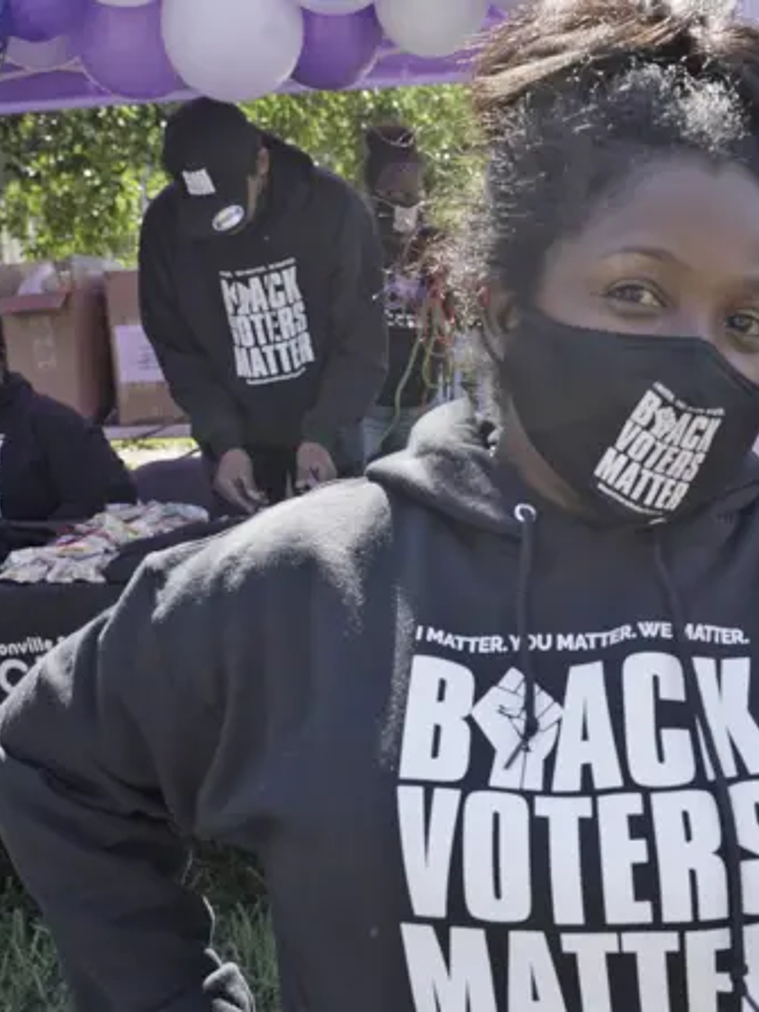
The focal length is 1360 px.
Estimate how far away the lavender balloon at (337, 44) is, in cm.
423.8
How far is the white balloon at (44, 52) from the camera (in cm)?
478.1
